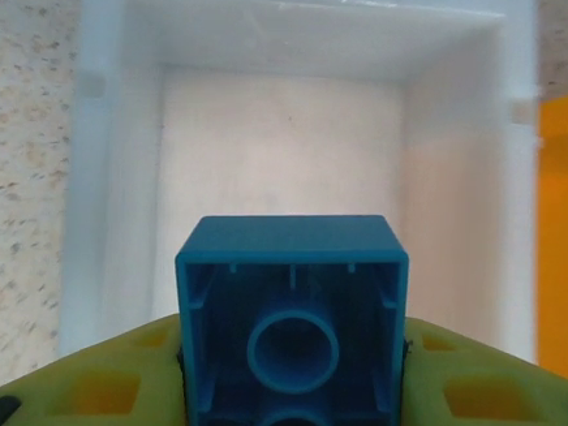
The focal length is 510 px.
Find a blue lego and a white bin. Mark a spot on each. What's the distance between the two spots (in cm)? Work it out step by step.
Blue lego: at (292, 302), depth ≈ 7.0 cm
White bin: at (245, 89), depth ≈ 20.4 cm
Gap across the image ≈ 5.1 cm
Depth gap = 20.4 - 7.0 = 13.4 cm
Distance = √(gap across the image² + depth gap²) = √(5.1² + 13.4²) = 14.3 cm
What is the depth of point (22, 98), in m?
0.197
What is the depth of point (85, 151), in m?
0.128
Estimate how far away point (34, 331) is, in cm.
19.0
